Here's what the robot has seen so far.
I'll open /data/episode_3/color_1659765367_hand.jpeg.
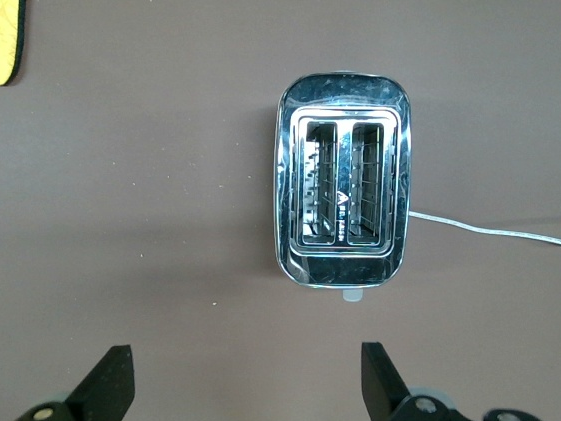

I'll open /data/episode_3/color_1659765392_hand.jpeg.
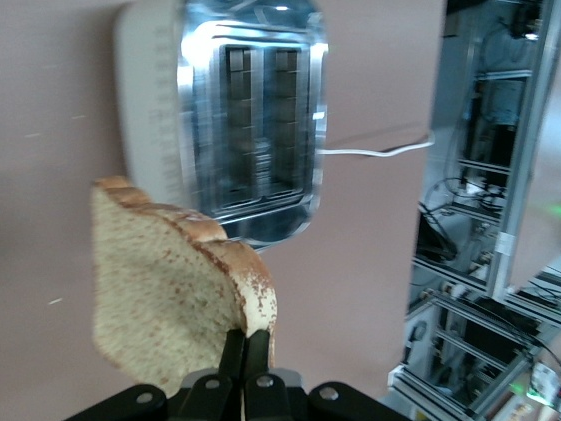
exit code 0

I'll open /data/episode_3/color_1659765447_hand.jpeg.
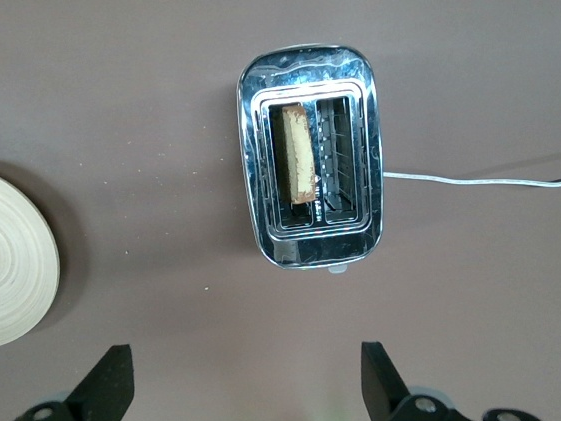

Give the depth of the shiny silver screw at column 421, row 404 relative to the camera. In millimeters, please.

105 mm

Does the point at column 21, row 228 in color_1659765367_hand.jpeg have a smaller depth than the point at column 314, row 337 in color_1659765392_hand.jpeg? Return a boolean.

true

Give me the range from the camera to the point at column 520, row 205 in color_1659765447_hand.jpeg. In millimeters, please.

640 mm

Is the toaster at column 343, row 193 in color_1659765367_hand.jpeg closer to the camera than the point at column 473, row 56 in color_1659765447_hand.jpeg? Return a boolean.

true

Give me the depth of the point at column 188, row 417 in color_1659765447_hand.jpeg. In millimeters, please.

699 mm

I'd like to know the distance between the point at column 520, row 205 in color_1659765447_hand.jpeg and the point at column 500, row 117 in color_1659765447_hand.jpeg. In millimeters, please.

150 mm

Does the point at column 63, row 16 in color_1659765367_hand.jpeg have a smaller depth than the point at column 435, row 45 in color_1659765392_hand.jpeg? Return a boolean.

true

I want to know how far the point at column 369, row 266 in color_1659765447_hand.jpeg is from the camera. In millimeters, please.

652 mm

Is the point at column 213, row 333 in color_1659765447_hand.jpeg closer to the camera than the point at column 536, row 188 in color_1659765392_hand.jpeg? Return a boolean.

true

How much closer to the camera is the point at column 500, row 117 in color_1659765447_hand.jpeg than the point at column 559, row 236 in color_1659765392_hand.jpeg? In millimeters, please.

1081 mm

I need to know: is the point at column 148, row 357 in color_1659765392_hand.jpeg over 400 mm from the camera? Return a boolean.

false

